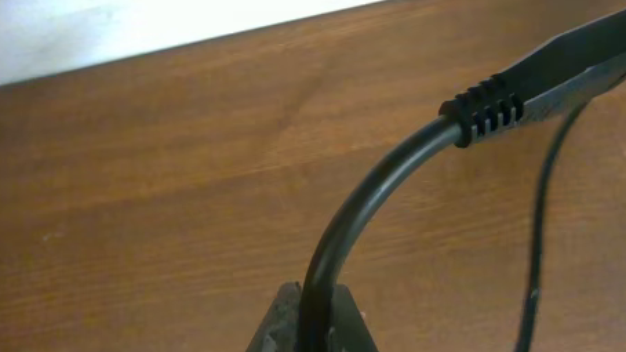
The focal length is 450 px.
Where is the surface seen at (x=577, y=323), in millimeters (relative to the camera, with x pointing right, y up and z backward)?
(213, -119, -361)

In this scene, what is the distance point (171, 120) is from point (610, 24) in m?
0.41

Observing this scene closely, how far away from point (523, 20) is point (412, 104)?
0.14 meters

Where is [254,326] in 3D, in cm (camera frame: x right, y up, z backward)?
(-5.0, -12.9, -39.4)

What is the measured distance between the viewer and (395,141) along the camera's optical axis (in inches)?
16.30

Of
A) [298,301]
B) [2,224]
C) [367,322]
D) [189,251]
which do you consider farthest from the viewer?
[2,224]

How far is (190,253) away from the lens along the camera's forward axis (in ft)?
1.36

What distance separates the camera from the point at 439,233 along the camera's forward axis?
1.282ft

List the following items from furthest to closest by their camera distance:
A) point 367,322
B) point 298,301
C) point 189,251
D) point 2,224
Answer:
point 2,224 → point 189,251 → point 367,322 → point 298,301

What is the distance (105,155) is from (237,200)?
0.15m

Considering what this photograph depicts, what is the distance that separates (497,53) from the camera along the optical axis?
420 millimetres

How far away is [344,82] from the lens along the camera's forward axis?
43.4 centimetres

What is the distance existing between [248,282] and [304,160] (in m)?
0.12

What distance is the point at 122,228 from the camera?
1.411ft

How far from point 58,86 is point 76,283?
0.21 m

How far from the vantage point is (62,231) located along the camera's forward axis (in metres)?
0.44

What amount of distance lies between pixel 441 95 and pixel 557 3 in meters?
0.15

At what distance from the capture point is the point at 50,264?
43.1 centimetres

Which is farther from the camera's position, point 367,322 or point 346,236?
point 367,322

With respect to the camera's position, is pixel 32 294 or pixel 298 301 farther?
pixel 32 294

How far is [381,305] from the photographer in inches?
15.13

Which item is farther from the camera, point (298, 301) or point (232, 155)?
point (232, 155)

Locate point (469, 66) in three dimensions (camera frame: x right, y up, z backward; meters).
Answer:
(0.150, 0.105, -0.421)
